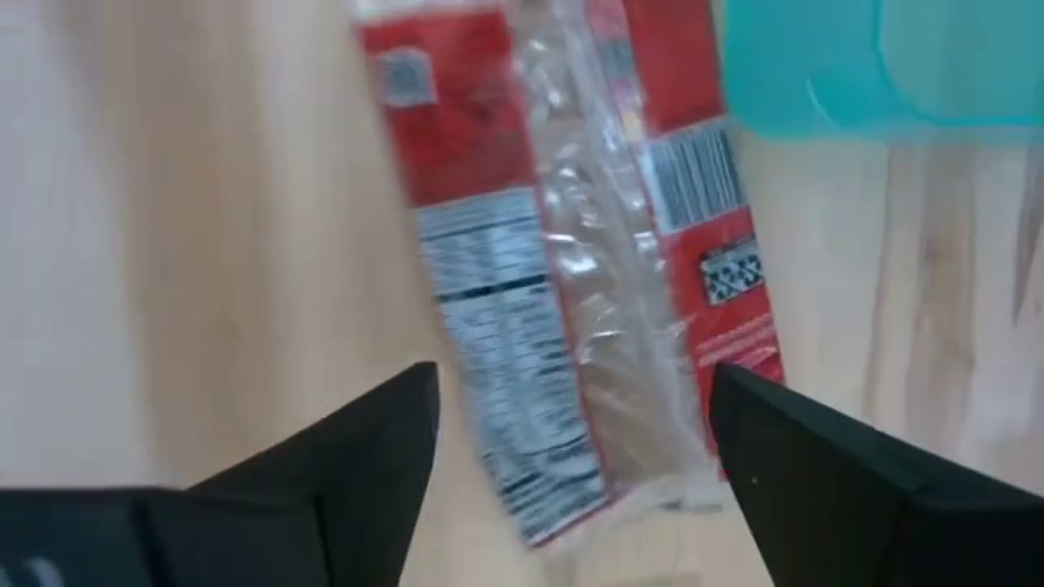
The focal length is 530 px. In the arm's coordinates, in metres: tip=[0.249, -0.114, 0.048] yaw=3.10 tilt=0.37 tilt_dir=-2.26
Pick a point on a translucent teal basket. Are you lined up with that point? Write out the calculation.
Translucent teal basket: pixel (966, 90)
Where the gripper would land: (542, 359)
Gap right in the image ≈ 0.166 m
Gap up in the image ≈ 0.089 m
Image right, in the arm's axes = (cos(yaw), sin(yaw)) = (cos(3.10), sin(3.10)) = (-0.999, 0.042)
Image up, in the arm's axes = (-sin(yaw), cos(yaw)) = (-0.042, -0.999)
Move = gap right × image right + gap up × image up = 0.166 × (-0.999, 0.042) + 0.089 × (-0.042, -0.999) = (-0.170, -0.082) m
Target = tip + move = (0.249, -0.114) + (-0.170, -0.082) = (0.079, -0.196) m
Length of the move = √((-0.170)² + (-0.082)²) = 0.189 m
Lined up (within 0.02 m)? 0.189 ≥ 0.02, so no
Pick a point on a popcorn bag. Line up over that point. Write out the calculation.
Popcorn bag: pixel (516, 268)
Where the gripper would land: (542, 359)
Gap right in the image ≈ -0.007 m
Gap up in the image ≈ 0.024 m
Image right, in the arm's axes = (cos(yaw), sin(yaw)) = (cos(3.10), sin(3.10)) = (-0.999, 0.042)
Image up, in the arm's axes = (-sin(yaw), cos(yaw)) = (-0.042, -0.999)
Move = gap right × image right + gap up × image up = -0.007 × (-0.999, 0.042) + 0.024 × (-0.042, -0.999) = (0.006, -0.024) m
Target = tip + move = (0.249, -0.114) + (0.006, -0.024) = (0.255, -0.138) m
Length of the move = √(0.006² + (-0.024)²) = 0.025 m
Lined up before moving (within 0.02 m)? 0.025 ≥ 0.02, so no
